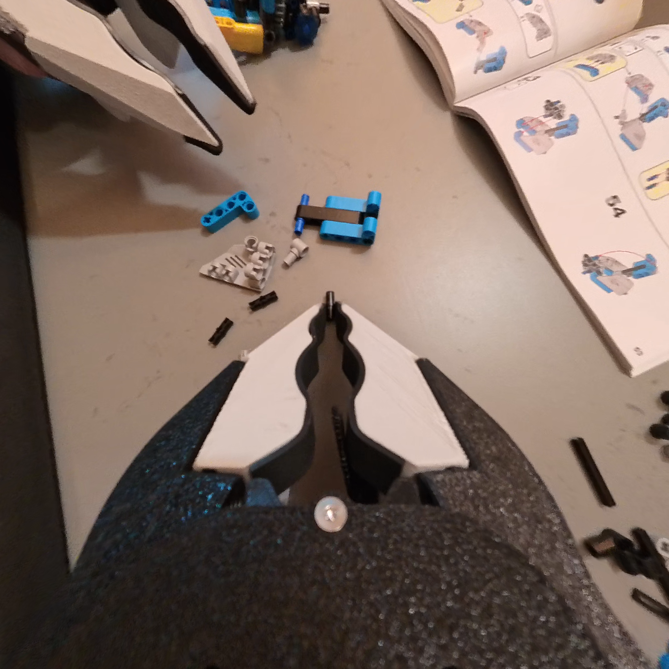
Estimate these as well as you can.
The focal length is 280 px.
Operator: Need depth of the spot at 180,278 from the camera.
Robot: Approximately 0.163 m.
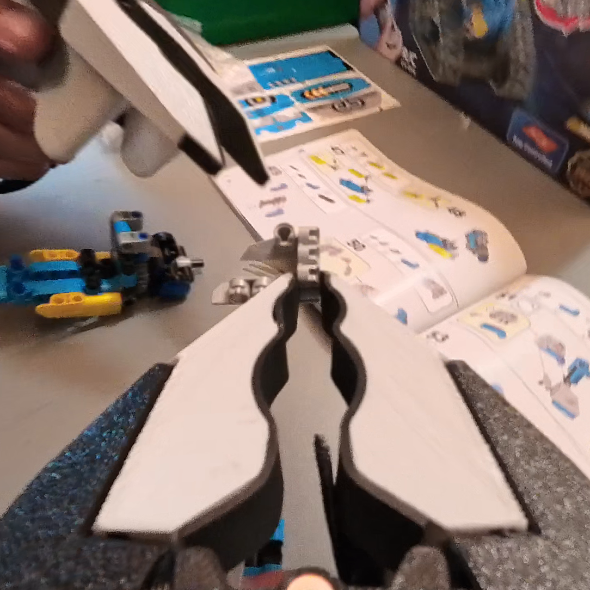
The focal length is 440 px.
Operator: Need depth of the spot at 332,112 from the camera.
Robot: Approximately 0.387 m.
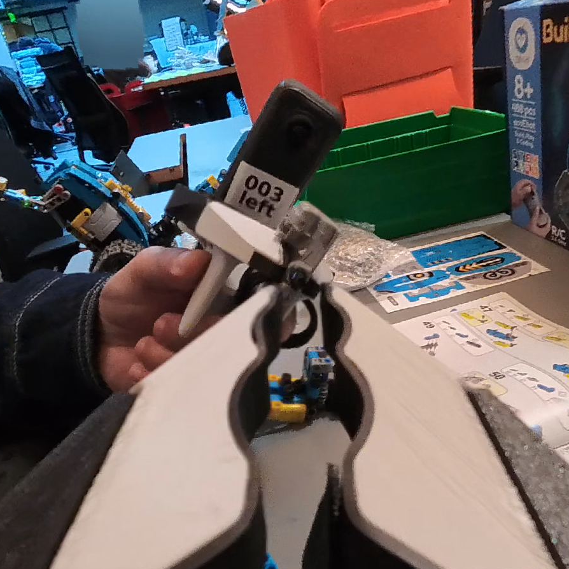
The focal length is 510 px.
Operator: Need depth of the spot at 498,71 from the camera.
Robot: Approximately 1.032 m.
